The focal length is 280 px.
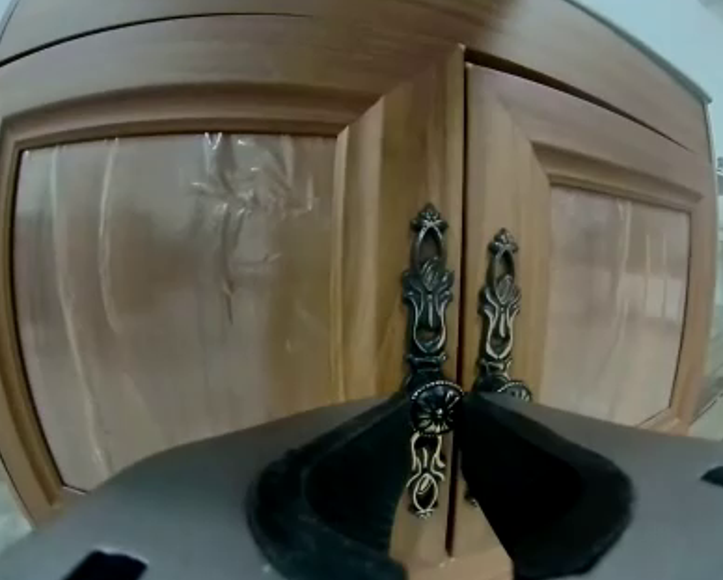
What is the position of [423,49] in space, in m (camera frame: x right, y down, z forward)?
(0.021, -0.103, 0.093)

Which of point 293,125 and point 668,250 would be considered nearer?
point 293,125

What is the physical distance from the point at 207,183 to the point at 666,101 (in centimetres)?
30.4

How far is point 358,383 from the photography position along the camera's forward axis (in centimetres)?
11.9

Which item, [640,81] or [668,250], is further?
[668,250]

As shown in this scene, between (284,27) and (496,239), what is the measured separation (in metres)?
0.13

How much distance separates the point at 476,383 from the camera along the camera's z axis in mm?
127

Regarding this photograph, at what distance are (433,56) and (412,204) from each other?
68 mm

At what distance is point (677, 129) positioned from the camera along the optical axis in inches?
4.14

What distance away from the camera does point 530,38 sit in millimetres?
92

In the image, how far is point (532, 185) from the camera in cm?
10.7

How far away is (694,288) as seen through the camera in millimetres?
135

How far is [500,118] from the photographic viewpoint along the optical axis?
0.328ft

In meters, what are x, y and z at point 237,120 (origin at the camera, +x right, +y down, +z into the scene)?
(-0.054, -0.067, 0.104)

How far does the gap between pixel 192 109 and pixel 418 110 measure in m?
0.10

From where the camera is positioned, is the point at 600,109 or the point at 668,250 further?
the point at 668,250

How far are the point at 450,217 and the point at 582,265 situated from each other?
0.293ft

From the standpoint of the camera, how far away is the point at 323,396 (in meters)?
0.12

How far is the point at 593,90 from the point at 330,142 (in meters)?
0.15

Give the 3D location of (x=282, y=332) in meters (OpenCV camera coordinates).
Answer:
(-0.033, 0.018, 0.118)

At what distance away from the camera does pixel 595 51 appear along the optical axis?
0.09 metres
